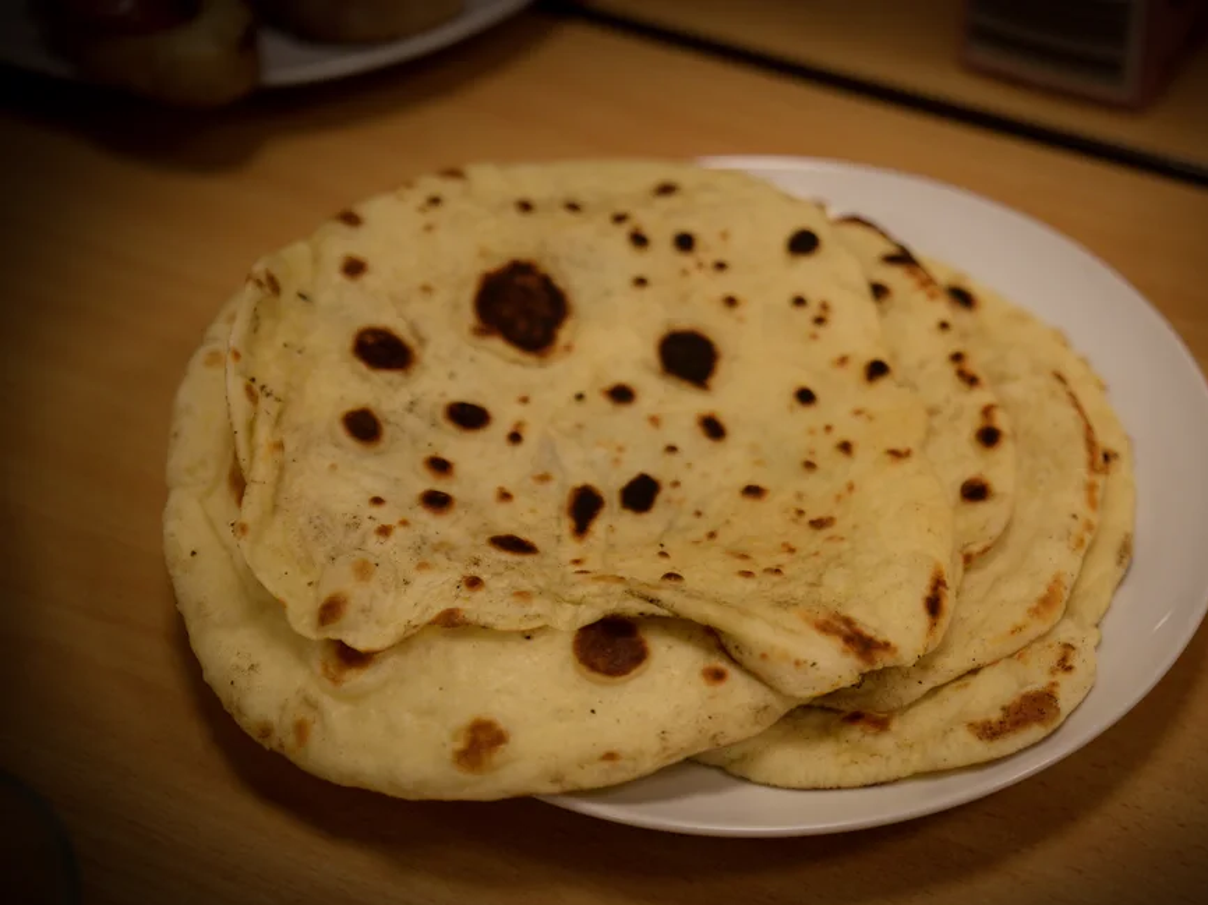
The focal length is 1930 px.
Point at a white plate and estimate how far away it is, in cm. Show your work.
Position in the image: (1164, 499)
Edges: (859, 826), (1112, 272)
Span in pixels = √((1112 - 859)² + (826 - 272)²) = 609 px
Actual span ≈ 17.1 cm
Distance from the camera = focal length · actual span / span in pixels = 1930 · 17.1 / 609 = 54.2 cm
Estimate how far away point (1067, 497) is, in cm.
52.0
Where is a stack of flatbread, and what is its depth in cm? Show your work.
Position in the image: (636, 490)
Edges: (172, 469), (1129, 519)
Span in pixels = √((1129 - 172)² + (519 - 469)²) = 958 px
Actual span ≈ 25.5 cm
Distance from the camera = focal length · actual span / span in pixels = 1930 · 25.5 / 958 = 51.4 cm
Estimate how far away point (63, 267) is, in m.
0.651
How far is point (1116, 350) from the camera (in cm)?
58.0
